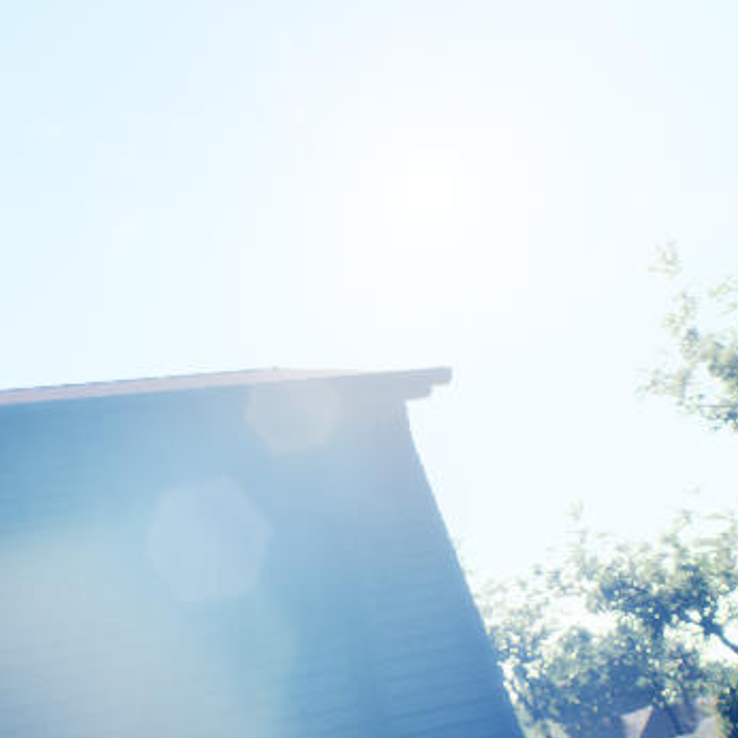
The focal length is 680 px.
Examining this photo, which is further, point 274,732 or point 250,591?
point 250,591

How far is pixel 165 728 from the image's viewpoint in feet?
17.1

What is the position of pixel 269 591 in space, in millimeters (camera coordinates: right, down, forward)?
(-959, 2173, 6274)

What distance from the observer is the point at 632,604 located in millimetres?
37200

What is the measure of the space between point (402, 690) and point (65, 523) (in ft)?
11.7

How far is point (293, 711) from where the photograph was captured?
563 cm

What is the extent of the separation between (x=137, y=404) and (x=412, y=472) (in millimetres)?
3048

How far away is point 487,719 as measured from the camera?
609 cm

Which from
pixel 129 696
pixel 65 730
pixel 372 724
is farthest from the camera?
pixel 372 724

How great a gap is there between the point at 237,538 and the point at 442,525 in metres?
2.14

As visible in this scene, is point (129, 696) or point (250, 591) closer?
point (129, 696)

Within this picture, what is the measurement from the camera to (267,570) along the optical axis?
641 cm

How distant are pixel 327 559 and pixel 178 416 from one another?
2205mm

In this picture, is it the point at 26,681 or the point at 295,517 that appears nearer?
the point at 26,681

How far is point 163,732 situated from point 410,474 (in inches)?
147

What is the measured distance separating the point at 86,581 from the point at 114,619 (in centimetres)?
46

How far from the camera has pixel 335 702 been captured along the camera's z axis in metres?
5.79

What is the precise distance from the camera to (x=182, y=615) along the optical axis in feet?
19.3

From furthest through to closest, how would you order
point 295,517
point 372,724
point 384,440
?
point 384,440, point 295,517, point 372,724

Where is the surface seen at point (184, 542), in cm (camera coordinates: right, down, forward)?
(-182, 173, 634)

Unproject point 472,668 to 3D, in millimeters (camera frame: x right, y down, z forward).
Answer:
(960, 2872, 6363)

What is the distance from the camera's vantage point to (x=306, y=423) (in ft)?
25.2

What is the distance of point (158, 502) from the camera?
6544 millimetres
